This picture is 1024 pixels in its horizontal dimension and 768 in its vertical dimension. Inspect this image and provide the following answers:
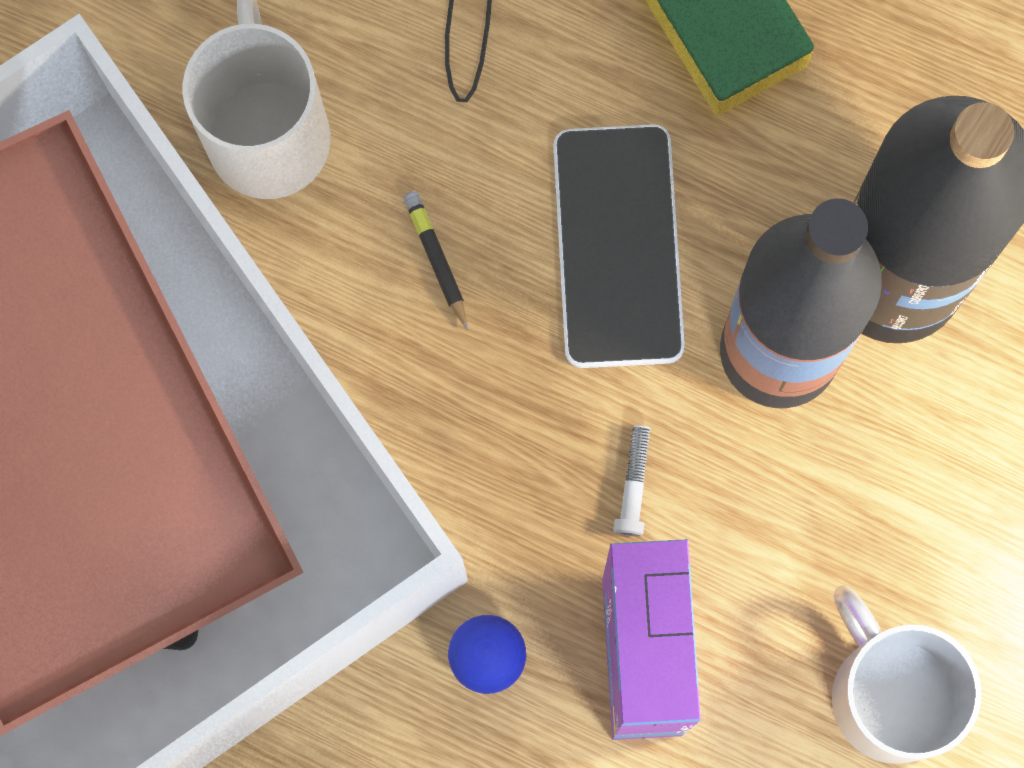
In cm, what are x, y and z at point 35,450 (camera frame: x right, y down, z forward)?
(-27.7, 3.9, 139.3)

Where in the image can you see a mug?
(257, 107)

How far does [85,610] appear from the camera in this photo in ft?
4.59

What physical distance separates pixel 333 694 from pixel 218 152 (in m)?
0.34

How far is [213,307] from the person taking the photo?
4.979ft

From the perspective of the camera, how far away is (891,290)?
54.80 inches

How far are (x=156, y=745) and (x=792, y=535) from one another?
41.2cm

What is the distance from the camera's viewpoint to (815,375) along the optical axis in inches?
55.37

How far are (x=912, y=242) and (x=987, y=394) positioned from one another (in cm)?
24.3

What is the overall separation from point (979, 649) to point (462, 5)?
1.725 feet

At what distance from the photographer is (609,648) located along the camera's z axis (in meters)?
1.42

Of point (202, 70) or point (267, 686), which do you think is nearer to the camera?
point (267, 686)

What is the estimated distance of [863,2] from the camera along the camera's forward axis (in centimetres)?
155.5

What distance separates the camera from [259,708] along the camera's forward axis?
1.39 m

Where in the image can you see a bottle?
(801, 305)

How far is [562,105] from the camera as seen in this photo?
154.4 cm

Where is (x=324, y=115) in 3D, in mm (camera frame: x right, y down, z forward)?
(-117, -168, 1499)

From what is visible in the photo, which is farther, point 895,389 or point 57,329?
point 895,389
